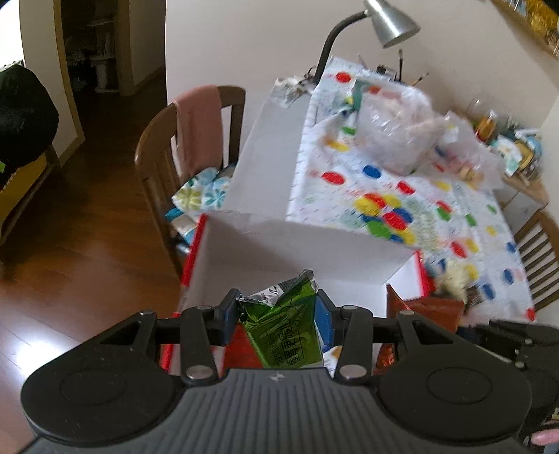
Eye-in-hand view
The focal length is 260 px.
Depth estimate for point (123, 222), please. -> 121.7 centimeters.
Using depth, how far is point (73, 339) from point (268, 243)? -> 113.2 centimeters.
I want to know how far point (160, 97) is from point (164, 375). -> 258.4 centimeters.
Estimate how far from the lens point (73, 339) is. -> 83.5 centimeters.
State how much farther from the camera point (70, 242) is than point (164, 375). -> 102.9 centimeters.
